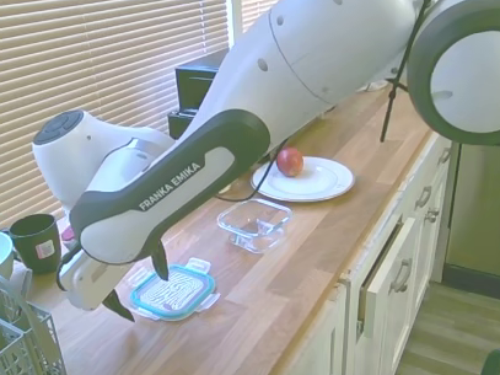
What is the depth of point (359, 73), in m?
0.414
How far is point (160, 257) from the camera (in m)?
0.792
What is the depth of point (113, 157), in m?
0.560
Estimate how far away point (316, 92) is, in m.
0.436
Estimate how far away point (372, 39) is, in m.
0.390
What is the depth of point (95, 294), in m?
0.677
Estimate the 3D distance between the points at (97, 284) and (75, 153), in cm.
20.8
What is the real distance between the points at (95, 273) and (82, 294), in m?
0.032
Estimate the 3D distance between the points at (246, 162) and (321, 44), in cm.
12.2
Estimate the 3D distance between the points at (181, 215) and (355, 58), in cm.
22.4
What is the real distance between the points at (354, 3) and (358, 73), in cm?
5.8
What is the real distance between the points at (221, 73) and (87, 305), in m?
0.396
